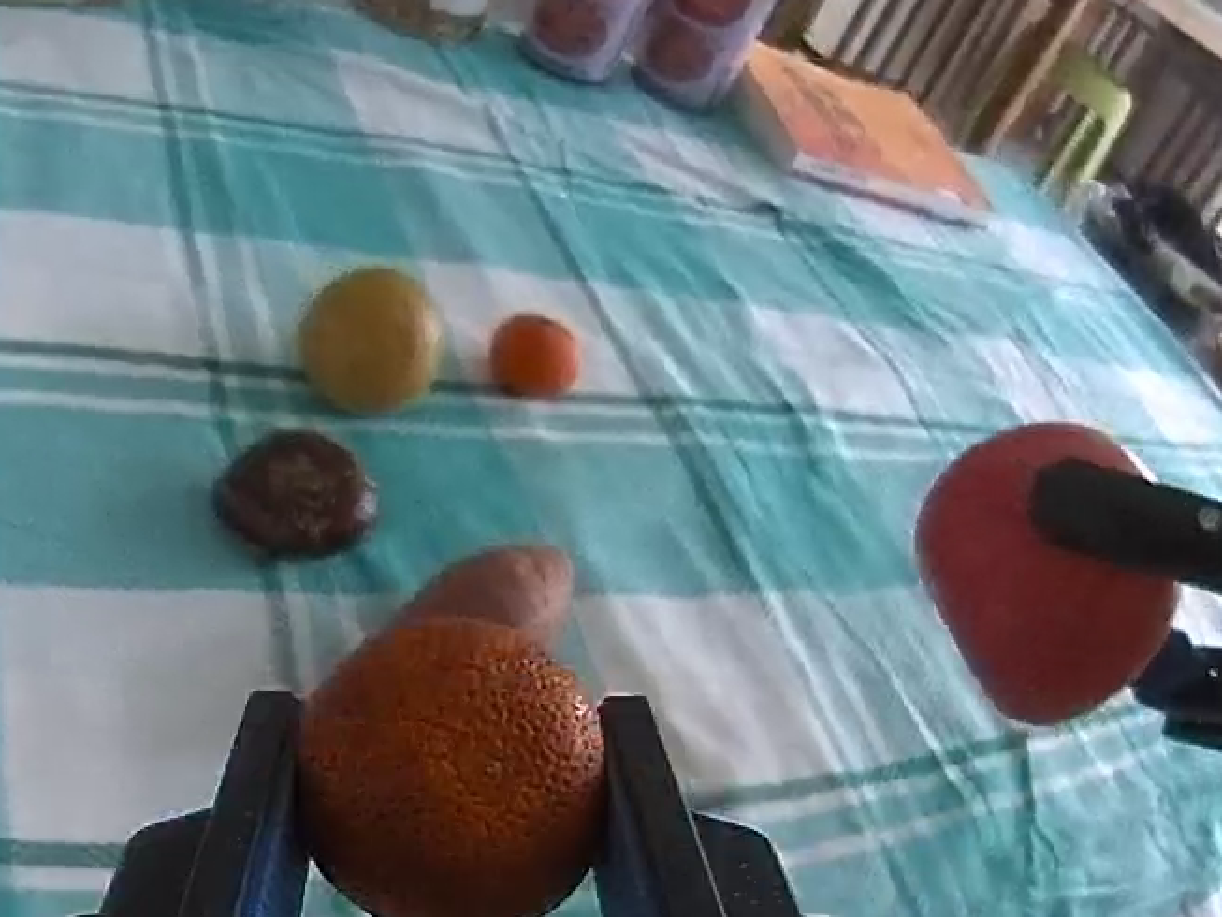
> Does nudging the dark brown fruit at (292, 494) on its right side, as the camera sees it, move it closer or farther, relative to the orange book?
farther
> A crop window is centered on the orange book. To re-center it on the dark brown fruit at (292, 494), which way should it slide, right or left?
left
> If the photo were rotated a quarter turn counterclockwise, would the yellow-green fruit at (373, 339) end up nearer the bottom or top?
bottom
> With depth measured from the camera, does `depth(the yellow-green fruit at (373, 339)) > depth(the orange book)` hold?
no
